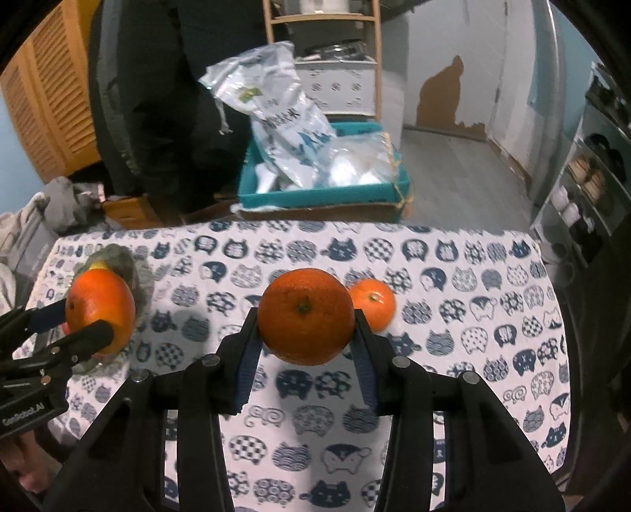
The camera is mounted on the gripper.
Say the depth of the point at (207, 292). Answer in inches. I'd say 12.1 in.
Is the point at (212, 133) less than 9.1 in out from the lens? No
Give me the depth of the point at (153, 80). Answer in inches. Around 13.7 in.
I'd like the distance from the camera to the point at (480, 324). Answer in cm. The depth is 25.4 cm.
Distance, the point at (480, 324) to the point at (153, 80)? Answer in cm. 74.2 cm
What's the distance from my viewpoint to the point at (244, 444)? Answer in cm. That's 19.9 cm.
